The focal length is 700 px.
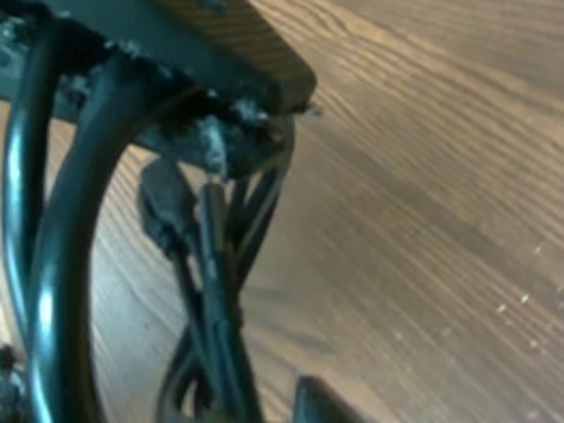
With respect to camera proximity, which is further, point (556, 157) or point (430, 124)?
point (430, 124)

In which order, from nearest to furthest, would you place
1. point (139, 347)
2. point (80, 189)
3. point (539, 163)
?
point (80, 189) → point (539, 163) → point (139, 347)

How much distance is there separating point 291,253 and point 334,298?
0.04 meters

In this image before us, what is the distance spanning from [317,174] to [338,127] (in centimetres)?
3.1

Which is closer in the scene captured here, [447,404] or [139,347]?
[447,404]

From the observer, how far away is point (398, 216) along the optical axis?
1.244 feet

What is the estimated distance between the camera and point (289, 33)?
1.589 ft

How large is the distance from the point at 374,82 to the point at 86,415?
0.36 metres

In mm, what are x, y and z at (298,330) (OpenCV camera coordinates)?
(7, 64, 391)

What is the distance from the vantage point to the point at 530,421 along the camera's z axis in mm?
307

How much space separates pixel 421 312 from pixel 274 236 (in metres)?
0.11

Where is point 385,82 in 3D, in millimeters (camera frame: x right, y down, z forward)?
(59, -76, 416)

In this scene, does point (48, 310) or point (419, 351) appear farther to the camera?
point (419, 351)

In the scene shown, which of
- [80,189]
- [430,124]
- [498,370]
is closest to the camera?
[80,189]

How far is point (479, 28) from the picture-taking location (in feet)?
1.28

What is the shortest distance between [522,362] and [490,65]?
0.15 m

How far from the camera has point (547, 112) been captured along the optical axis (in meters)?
0.35

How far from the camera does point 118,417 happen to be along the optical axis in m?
0.45

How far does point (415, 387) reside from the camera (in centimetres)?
34.2

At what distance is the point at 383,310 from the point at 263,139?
0.941 feet

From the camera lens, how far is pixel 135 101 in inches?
3.29

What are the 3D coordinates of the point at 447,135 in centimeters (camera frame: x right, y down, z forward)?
(8.5, -4.0, 37.9)

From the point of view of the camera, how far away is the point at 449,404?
0.33 meters
